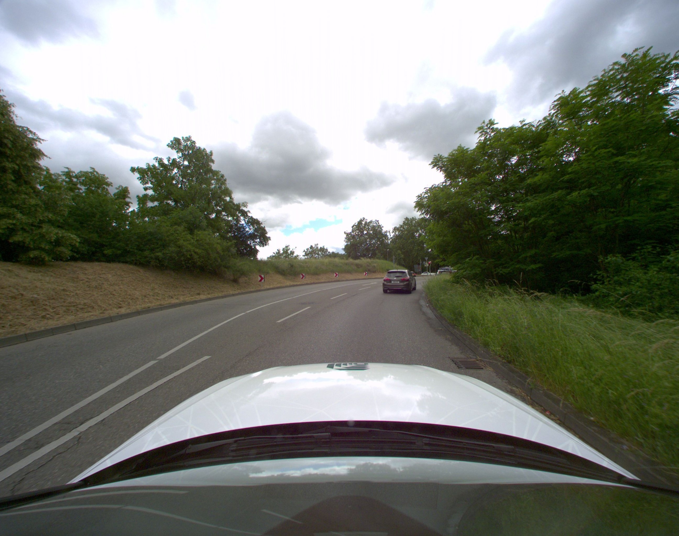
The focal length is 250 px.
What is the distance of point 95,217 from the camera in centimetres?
1192

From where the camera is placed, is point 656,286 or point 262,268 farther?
point 262,268

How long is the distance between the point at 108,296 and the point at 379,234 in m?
66.9

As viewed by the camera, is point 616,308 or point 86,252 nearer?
point 616,308

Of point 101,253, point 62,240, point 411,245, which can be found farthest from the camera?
point 411,245

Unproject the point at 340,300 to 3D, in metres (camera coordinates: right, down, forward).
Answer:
(-0.16, 1.63, 12.53)

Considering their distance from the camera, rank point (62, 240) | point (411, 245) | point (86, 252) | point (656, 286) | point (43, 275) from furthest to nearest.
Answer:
point (411, 245)
point (86, 252)
point (62, 240)
point (43, 275)
point (656, 286)

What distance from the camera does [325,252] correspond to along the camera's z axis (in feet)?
207

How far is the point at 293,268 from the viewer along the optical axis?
29625 mm

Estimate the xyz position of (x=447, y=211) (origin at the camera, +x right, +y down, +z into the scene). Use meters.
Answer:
(3.32, -1.74, 8.15)

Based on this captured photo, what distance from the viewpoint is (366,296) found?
552 inches

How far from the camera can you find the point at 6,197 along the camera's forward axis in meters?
9.74

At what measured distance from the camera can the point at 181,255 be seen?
54.1 feet

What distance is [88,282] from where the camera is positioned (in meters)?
9.98

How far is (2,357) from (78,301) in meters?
5.18

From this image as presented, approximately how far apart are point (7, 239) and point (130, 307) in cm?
520

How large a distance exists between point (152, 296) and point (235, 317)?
250 inches

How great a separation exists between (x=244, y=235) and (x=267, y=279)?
269 inches

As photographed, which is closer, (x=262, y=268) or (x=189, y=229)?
(x=189, y=229)

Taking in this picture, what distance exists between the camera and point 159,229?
14152 mm

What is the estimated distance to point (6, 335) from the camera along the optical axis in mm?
5252

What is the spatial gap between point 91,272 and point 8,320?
15.6 feet

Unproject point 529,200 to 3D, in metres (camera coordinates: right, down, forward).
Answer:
(5.37, -1.89, 7.34)
